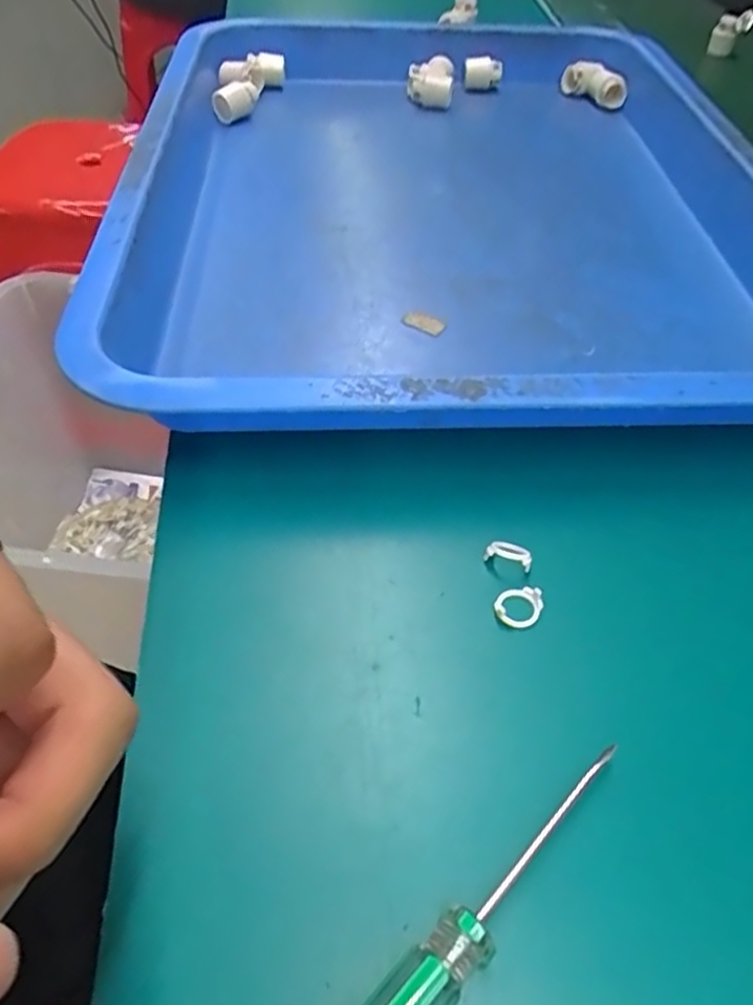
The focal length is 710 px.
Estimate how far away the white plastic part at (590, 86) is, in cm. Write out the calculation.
Endpoints: (562, 72), (627, 95)
Real span: about 5.2 cm
Span in pixels = sqrt((627 - 562)^2 + (95 - 72)^2) = 69 px
Depth = focal length * real span / span in pixels = 710 * 5.2 / 69 = 53.5 cm
